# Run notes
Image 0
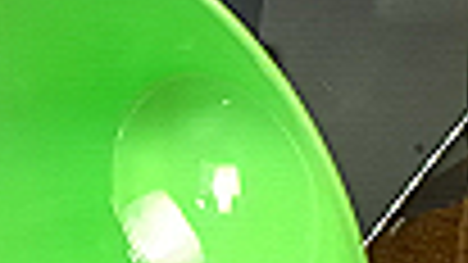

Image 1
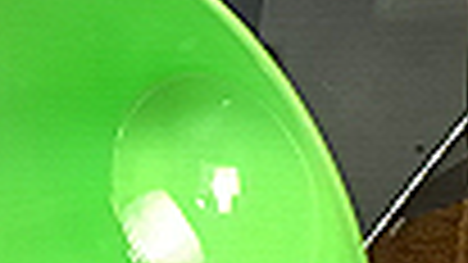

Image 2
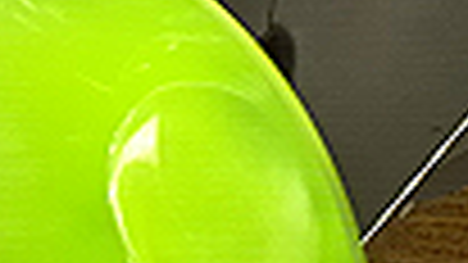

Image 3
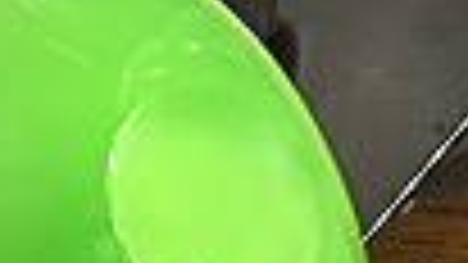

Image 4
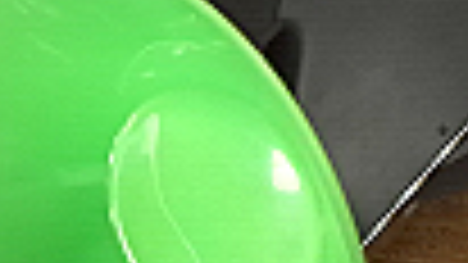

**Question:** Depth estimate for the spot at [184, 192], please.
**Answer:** It's 17.9 centimetres away.

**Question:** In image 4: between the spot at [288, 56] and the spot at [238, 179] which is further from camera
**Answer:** Farther: the spot at [288, 56]

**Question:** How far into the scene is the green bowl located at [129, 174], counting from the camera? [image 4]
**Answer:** Its depth is about 19.3 centimetres.

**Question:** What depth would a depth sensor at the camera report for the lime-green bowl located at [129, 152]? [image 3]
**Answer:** It's about 18.4 centimetres away.

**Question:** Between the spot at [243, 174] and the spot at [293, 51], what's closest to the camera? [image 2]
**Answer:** It's the spot at [243, 174].

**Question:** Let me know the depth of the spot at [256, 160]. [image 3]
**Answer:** I'd say 15.4 centimetres.

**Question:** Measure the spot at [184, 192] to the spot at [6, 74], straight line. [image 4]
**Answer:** Looks like 8.5 centimetres.

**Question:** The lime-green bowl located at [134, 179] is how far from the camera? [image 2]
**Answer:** The lime-green bowl located at [134, 179] sits about 17.9 centimetres away.

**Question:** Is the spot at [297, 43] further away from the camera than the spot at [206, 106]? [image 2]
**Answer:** Yes

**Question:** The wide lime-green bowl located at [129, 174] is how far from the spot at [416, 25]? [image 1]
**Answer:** I get 31.0 centimetres.

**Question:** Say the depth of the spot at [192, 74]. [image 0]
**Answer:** Maybe 16.4 centimetres.

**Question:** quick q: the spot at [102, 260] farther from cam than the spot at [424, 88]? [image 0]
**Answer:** No

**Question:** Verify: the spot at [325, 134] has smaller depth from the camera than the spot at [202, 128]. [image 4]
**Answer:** No

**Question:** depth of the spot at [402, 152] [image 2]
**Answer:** The camera is 37.1 centimetres from the spot at [402, 152].

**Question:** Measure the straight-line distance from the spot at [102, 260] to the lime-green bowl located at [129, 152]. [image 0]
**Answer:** I'd say 5.1 centimetres.

